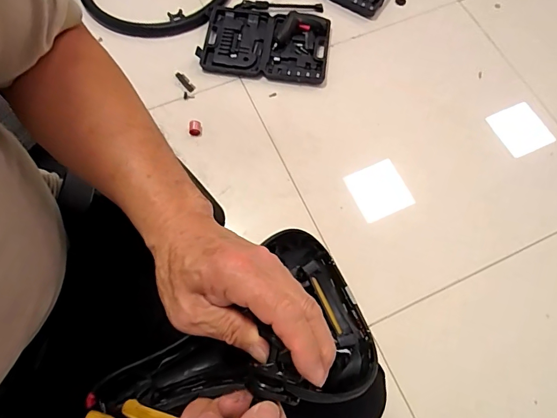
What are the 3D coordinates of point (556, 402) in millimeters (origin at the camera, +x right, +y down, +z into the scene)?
(625, 436, 900)

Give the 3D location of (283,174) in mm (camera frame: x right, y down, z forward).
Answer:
(13, -95, 1101)

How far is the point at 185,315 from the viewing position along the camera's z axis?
0.269 m

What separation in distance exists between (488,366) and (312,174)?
2.033 feet

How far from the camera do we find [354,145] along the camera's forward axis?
3.637ft

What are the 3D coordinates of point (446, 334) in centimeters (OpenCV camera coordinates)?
(39.6, 29.5, 94.5)

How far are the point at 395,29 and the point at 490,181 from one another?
1.924 ft

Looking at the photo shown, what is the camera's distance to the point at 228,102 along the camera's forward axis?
1.182 meters

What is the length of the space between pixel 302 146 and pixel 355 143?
0.485 ft

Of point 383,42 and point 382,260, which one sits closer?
point 382,260

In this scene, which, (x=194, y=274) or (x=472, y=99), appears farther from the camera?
(x=472, y=99)

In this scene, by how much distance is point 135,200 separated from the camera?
0.315 meters

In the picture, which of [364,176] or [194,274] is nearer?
[194,274]

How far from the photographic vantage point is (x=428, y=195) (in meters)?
1.088

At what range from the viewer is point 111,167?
12.56 inches

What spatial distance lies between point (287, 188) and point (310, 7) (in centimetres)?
65.3

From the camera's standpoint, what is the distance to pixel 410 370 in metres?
0.907

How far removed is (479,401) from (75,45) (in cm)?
100.9

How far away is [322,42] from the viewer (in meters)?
1.254

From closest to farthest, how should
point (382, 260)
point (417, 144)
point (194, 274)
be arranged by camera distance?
point (194, 274) < point (382, 260) < point (417, 144)

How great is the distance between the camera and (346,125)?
3.743ft

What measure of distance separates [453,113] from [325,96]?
0.388m

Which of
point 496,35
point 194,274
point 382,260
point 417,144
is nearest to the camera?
point 194,274
